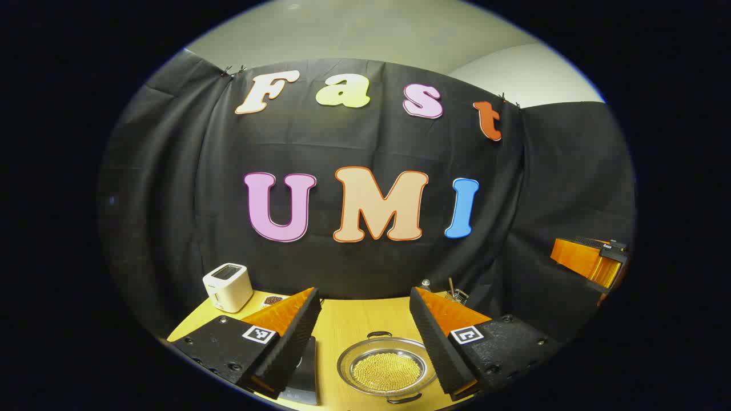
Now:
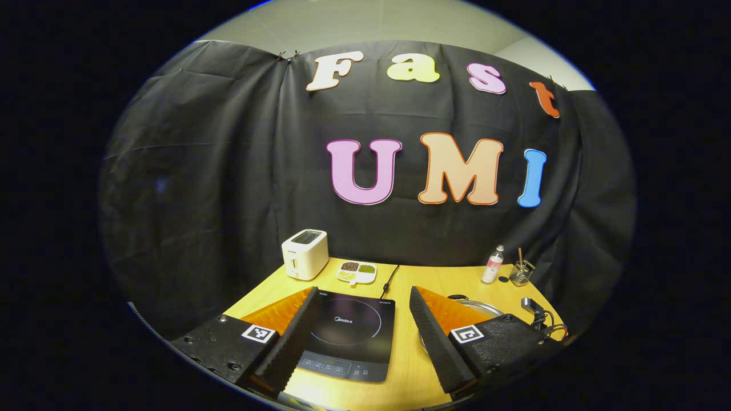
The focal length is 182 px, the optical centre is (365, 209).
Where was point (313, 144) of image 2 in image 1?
[235, 173]
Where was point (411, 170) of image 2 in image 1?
[327, 207]
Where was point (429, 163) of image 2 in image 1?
[344, 200]
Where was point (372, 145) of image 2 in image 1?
[287, 180]
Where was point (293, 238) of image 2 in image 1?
[214, 273]
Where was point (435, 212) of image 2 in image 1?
[354, 249]
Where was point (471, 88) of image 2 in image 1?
[403, 113]
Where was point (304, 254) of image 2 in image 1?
[223, 289]
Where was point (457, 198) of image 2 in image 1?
[375, 236]
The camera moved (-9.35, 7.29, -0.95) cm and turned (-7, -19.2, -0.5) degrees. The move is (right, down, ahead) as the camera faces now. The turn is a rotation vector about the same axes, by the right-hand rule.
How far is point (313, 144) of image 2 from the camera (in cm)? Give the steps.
Same point in image 1: (235, 173)
Lens distortion: too large to triangulate
Depth by eye ≈ 70.9 cm
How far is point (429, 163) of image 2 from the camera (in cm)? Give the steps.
Same point in image 1: (344, 200)
Lens distortion: too large to triangulate
Depth by eye ≈ 60.7 cm
